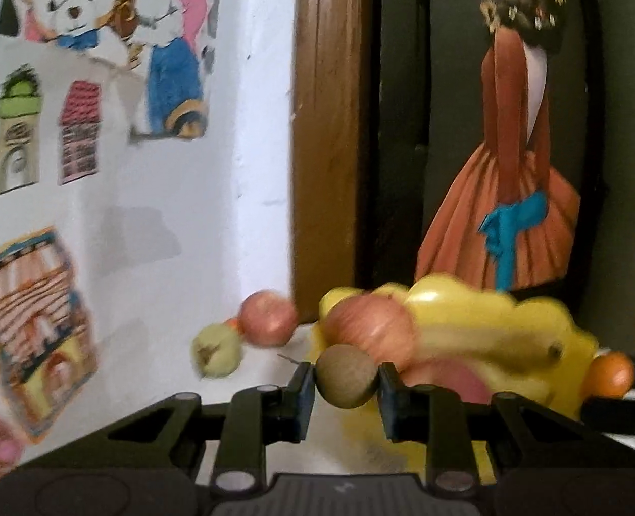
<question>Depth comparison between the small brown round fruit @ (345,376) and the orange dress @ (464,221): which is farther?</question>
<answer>orange dress</answer>
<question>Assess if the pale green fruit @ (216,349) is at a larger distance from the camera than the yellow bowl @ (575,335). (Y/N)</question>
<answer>Y.</answer>
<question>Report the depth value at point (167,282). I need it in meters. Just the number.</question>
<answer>0.311</answer>
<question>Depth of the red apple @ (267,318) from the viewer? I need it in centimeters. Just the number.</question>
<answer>40.3</answer>
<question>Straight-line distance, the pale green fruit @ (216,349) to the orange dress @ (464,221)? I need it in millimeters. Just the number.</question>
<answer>589</answer>
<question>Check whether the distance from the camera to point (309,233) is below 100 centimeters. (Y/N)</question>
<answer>Y.</answer>
